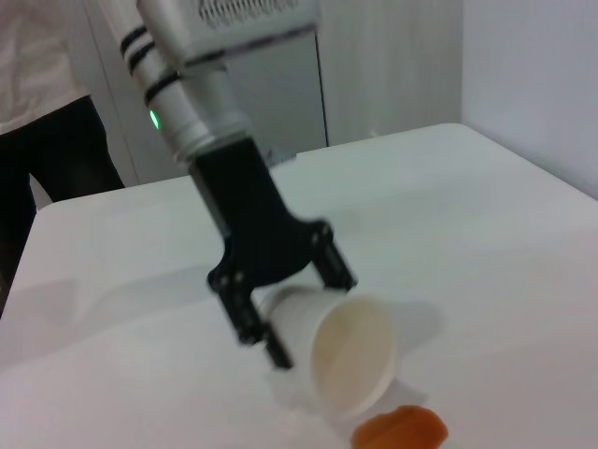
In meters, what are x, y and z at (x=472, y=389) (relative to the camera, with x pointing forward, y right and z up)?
(0.409, 0.120, -0.117)

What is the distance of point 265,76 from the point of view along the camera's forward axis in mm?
1825

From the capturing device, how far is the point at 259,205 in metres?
0.352

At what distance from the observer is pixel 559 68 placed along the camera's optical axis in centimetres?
64.7

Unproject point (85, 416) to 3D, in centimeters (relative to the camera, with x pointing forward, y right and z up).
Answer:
(41.9, -16.1, -14.0)

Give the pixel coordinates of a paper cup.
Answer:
(335, 350)

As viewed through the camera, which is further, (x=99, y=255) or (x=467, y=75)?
(x=467, y=75)

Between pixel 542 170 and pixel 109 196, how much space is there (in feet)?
1.817

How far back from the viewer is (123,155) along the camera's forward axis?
78.01 inches

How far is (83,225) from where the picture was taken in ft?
2.253

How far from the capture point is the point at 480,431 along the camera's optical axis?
376 mm

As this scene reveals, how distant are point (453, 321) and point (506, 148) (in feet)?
1.294

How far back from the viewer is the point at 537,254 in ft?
1.798

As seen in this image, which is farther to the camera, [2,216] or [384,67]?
[384,67]

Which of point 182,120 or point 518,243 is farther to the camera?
point 518,243

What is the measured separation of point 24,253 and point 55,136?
1.431 feet

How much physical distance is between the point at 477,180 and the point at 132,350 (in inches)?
17.67

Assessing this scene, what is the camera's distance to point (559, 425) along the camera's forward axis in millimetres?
377
